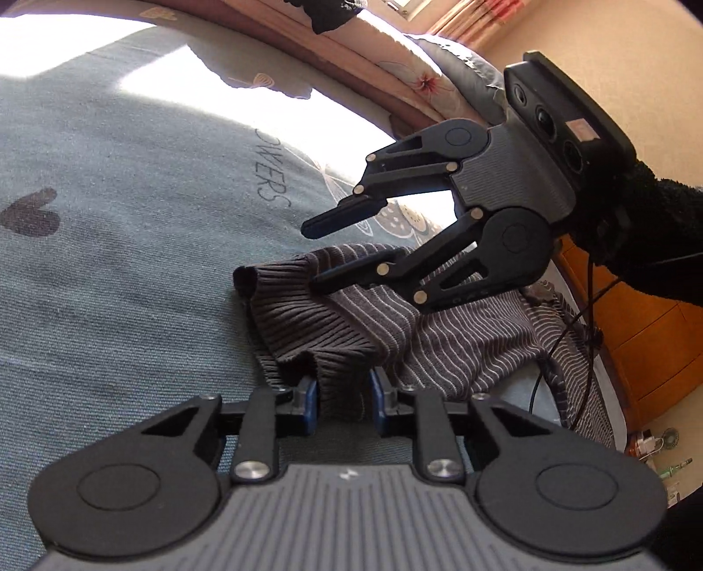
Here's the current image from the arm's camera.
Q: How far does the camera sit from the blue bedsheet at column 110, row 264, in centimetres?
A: About 13.0 centimetres.
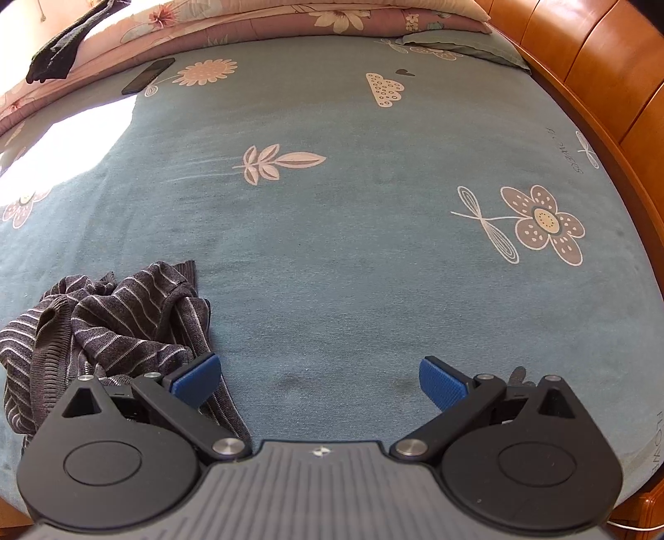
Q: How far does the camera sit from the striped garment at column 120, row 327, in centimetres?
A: About 22.5 centimetres.
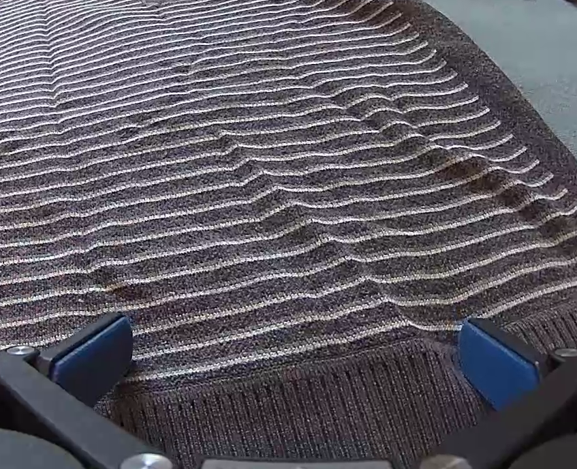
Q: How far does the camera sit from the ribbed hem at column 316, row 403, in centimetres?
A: About 14.1 centimetres.
